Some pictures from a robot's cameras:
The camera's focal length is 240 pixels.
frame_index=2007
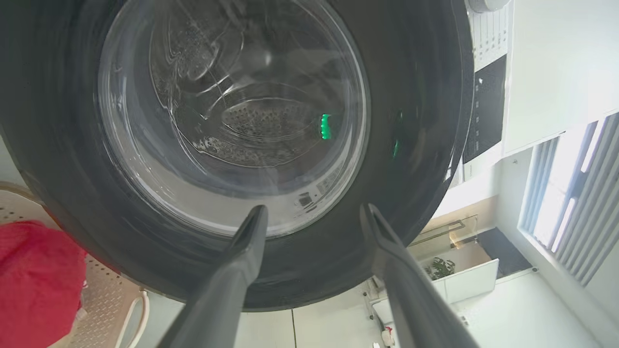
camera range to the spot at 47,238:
11 inches
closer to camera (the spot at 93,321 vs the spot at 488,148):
the spot at 93,321
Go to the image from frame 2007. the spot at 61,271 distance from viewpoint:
12 inches
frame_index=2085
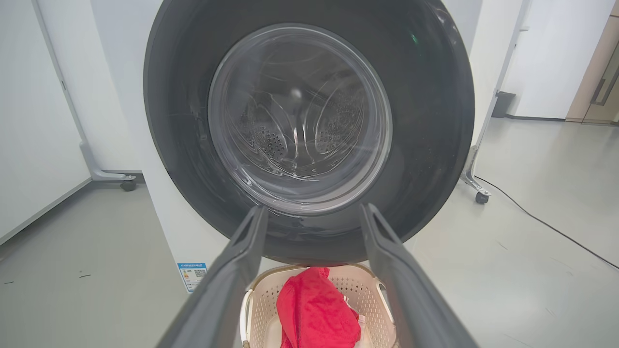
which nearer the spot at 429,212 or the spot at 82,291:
the spot at 429,212
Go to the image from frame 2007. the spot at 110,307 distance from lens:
14 inches
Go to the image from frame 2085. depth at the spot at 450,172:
12 inches
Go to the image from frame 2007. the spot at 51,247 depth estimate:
11 inches
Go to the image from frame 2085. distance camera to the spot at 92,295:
20 inches
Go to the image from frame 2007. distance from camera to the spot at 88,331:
13 inches
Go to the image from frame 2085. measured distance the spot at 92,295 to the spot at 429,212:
28 inches
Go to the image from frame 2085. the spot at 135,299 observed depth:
21 inches
